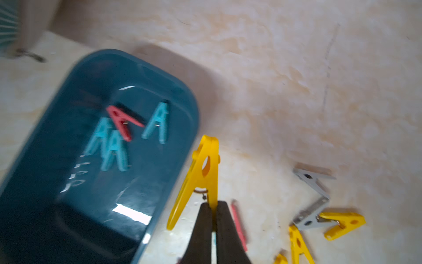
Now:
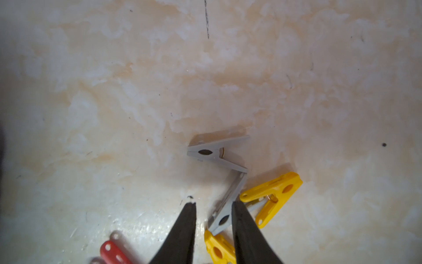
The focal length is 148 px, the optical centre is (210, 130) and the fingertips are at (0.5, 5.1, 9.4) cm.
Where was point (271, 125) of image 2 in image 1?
[349, 177]
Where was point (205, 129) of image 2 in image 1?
[306, 162]
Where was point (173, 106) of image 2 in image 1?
[291, 142]
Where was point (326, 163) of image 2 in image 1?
[384, 219]
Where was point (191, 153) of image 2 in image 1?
[299, 173]
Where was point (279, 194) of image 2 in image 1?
[347, 222]
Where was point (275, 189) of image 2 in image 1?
[346, 218]
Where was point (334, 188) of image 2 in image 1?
[385, 239]
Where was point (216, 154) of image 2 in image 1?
[314, 180]
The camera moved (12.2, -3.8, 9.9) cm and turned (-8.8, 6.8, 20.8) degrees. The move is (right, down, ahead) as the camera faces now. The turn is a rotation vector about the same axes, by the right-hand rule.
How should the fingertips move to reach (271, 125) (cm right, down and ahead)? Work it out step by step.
Match in image 1: (349, 177)
Lens distortion: small
With the camera's turn undone = (349, 177) rotated by (8.8, -6.8, -20.8) degrees = (321, 107)
Disparity in x = 321 - 271 = 50 px
Pixels from centre = 321 - 210 = 111 px
Depth = (focal length · move right - pixels from centre · move ahead) / disparity = (148 · 12.2 - 111 · 9.9) / 50 = (1805.6 - 1098.9) / 50 = 706.7 / 50 = 14.1 cm
Right of the camera = (x - centre x) · depth / focal length = (271 - 210) · 14.1 / 148 = 5.8 cm
Down from the camera = (y - centre y) · depth / focal length = (125 - 130) · 14.1 / 148 = -0.5 cm
Offset = (right, down, depth) - fingertips = (5.8, -0.5, 14.1) - (0.5, 5.1, 9.4) = (5.3, -5.6, 4.7) cm
Between the fingers? no
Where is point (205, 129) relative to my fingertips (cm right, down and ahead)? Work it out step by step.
Match in image 1: (306, 162)
Lens distortion: small
With the camera's turn undone = (306, 162) rotated by (8.8, -6.8, -20.8) degrees = (283, 108)
Disparity in x = 283 - 205 = 78 px
Pixels from centre = 283 - 210 = 73 px
Depth = (focal length · move right - pixels from centre · move ahead) / disparity = (148 · 12.2 - 73 · 9.9) / 78 = (1805.6 - 722.7) / 78 = 1082.9 / 78 = 13.9 cm
Right of the camera = (x - centre x) · depth / focal length = (205 - 210) · 13.9 / 148 = -0.5 cm
Down from the camera = (y - centre y) · depth / focal length = (129 - 130) · 13.9 / 148 = -0.1 cm
Offset = (right, down, depth) - fingertips = (-0.5, -0.1, 13.9) - (0.5, 5.1, 9.4) = (-1.0, -5.2, 4.5) cm
Between the fingers? no
